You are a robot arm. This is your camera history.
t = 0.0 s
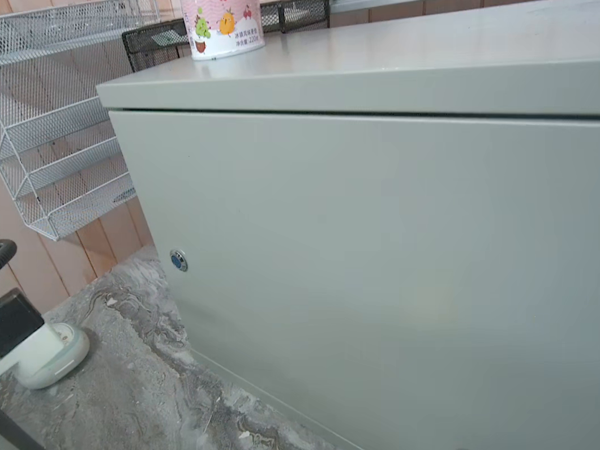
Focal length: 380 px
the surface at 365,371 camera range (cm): 31
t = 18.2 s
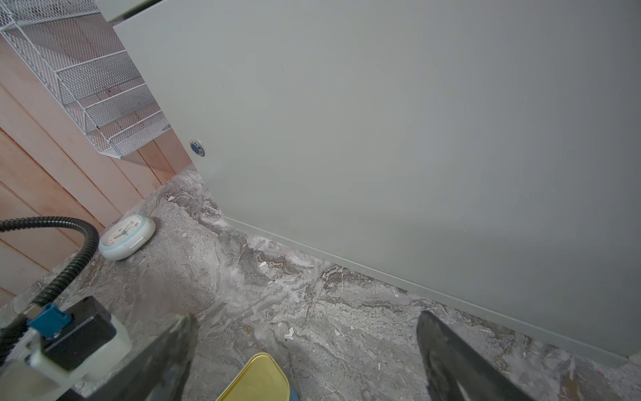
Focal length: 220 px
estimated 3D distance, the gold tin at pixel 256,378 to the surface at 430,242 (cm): 21
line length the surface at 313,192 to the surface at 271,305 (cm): 17
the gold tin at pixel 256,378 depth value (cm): 22
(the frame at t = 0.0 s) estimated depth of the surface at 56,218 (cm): 60
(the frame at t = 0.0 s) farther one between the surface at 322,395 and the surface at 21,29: surface at 21,29
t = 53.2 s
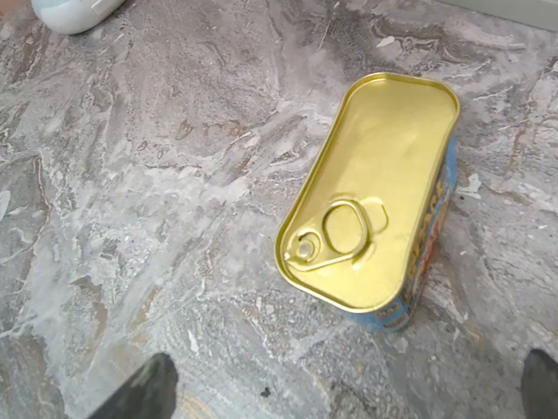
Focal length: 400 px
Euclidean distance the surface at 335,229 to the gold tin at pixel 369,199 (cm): 2
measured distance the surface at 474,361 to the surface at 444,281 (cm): 3
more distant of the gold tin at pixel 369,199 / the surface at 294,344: surface at 294,344
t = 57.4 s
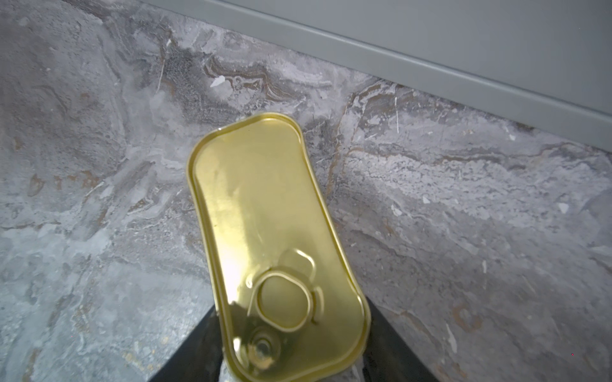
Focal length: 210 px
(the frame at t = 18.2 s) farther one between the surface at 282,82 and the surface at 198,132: surface at 198,132
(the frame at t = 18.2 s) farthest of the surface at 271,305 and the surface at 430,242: surface at 271,305
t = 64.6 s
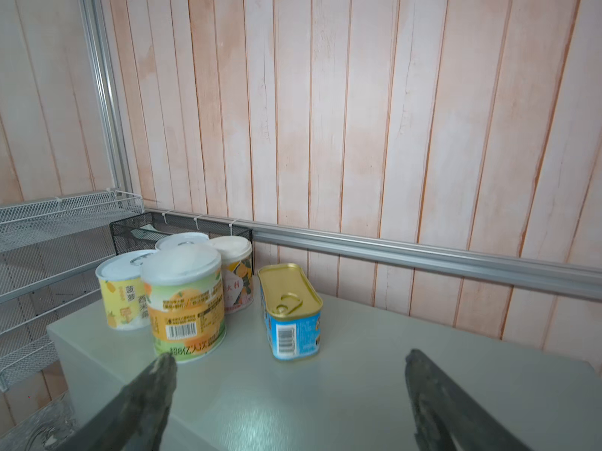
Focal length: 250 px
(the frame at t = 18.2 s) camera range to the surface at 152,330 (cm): 33
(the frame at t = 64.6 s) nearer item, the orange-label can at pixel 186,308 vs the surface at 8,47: orange-label can at pixel 186,308
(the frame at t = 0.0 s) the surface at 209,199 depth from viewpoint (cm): 33
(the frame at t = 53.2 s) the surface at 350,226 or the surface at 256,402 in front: surface at 350,226
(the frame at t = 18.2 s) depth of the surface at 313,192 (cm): 27
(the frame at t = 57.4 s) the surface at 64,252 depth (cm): 15
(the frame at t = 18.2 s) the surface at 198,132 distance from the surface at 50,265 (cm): 58
